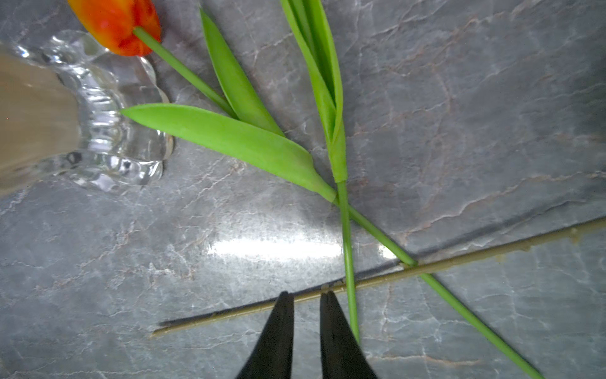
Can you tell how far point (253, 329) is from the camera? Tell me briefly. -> The depth of point (253, 329) is 15.9 cm.
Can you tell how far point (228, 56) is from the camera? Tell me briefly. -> The depth of point (228, 56) is 11.1 cm.
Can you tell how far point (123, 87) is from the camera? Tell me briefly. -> The depth of point (123, 87) is 12.5 cm.
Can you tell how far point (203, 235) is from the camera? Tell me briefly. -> The depth of point (203, 235) is 14.8 cm.
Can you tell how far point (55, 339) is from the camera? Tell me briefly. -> The depth of point (55, 339) is 20.3 cm.
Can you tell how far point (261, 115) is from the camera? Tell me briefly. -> The depth of point (261, 115) is 11.2 cm.
